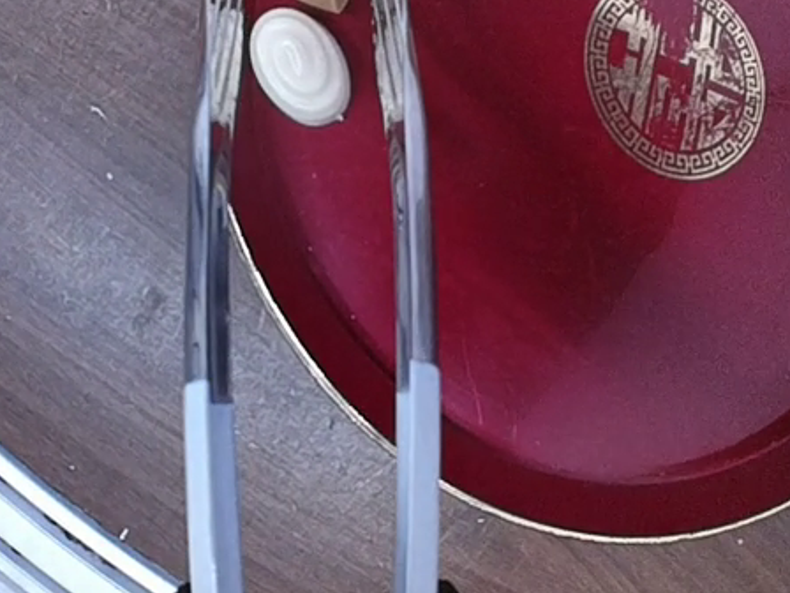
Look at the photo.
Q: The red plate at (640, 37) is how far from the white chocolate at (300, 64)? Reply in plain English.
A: Straight-line distance, the white chocolate at (300, 64) to the red plate at (640, 37): 0.11 m.
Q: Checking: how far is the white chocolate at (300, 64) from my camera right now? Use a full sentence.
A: The photo places the white chocolate at (300, 64) at a depth of 0.16 m.
